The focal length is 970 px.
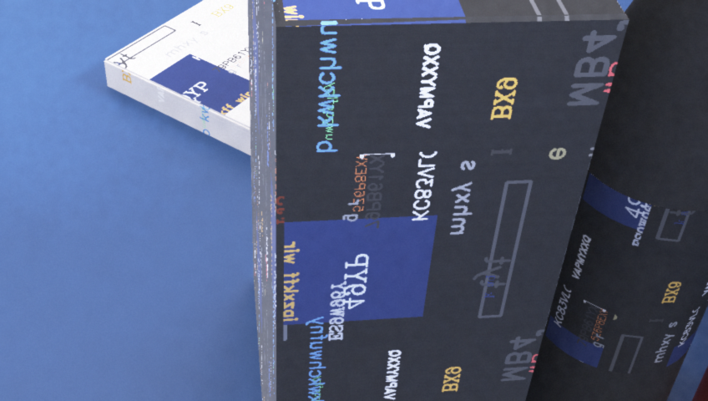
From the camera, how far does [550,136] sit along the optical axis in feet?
0.637

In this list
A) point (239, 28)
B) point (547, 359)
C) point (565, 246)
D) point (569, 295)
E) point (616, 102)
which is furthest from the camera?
point (239, 28)

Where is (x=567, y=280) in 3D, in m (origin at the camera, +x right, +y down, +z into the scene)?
(0.071, 0.027, 0.324)

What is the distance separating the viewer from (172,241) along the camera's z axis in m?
0.429

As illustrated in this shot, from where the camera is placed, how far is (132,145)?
479 millimetres

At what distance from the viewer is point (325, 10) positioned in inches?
6.82

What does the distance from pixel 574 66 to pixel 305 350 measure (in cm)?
9.2

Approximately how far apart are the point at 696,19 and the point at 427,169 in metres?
0.109

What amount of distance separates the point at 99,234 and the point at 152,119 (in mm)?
87

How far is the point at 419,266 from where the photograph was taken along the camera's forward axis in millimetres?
214

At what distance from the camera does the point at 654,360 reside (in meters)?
0.332

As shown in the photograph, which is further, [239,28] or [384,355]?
[239,28]

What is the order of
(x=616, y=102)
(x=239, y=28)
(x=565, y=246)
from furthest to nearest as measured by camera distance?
(x=239, y=28), (x=616, y=102), (x=565, y=246)

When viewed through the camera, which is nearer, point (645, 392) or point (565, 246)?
point (565, 246)

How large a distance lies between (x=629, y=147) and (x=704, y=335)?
0.517 feet

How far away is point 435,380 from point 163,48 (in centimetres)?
32.5

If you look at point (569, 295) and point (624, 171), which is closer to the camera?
point (624, 171)

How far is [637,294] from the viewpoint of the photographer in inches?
12.19

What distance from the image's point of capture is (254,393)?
36.9 centimetres

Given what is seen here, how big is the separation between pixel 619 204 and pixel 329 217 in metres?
0.125

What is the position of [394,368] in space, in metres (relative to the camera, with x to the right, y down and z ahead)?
(0.010, 0.041, 0.237)

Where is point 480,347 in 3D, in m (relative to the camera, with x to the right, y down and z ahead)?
(0.031, 0.036, 0.236)

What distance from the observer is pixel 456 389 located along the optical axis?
245 mm
